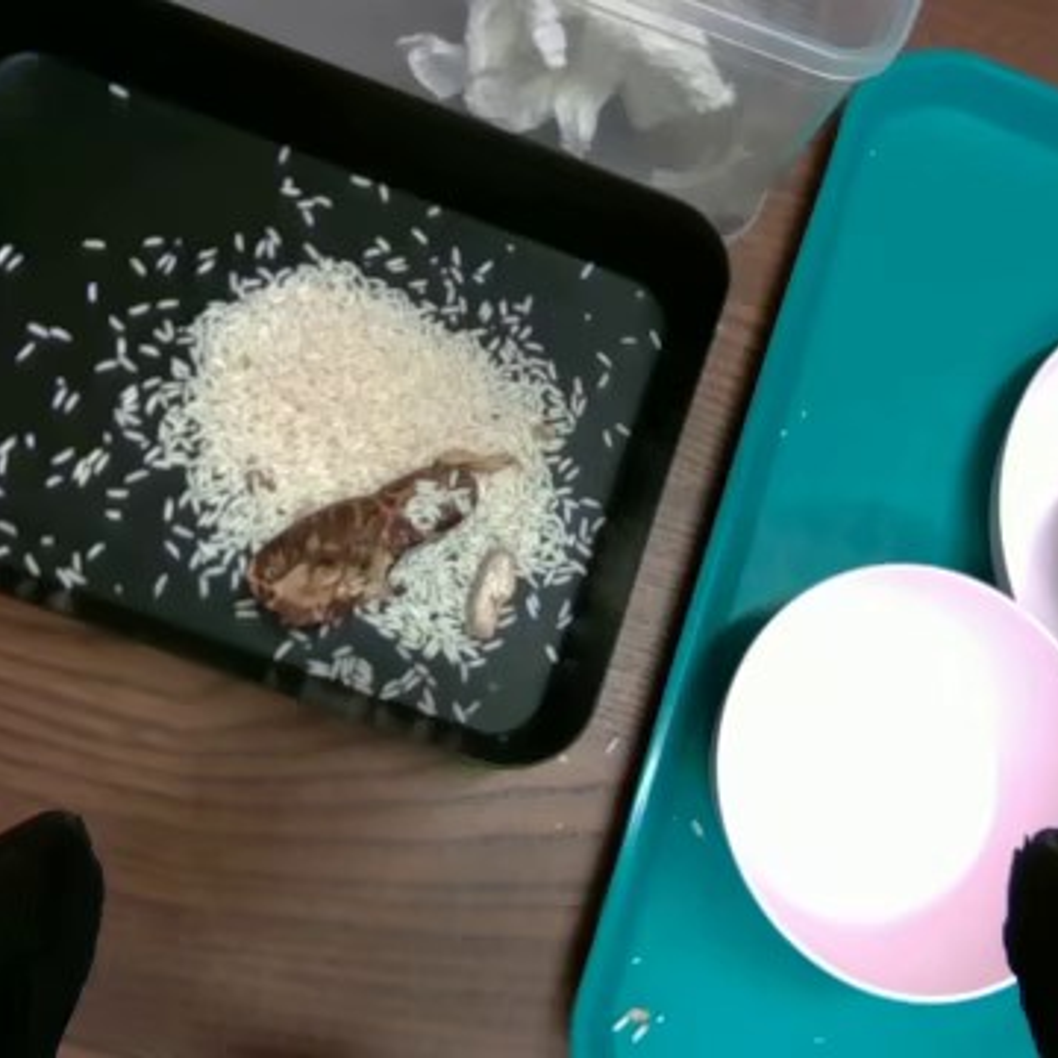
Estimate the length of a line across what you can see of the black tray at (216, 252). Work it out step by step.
Real size ~ 18.5 cm
Edges: (89, 617), (286, 54)
Apparent size = sqrt((286 - 89)**2 + (617 - 54)**2) = 596 px
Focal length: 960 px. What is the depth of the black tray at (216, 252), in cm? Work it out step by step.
Distance from the camera = focal length * real size / apparent size = 960 * 18.5 / 596 = 29.8 cm
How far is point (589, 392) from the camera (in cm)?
32.6
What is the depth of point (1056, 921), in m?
0.09
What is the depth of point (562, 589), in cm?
31.0
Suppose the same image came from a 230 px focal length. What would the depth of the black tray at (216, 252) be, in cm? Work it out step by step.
Distance from the camera = focal length * real size / apparent size = 230 * 18.5 / 596 = 7.1 cm
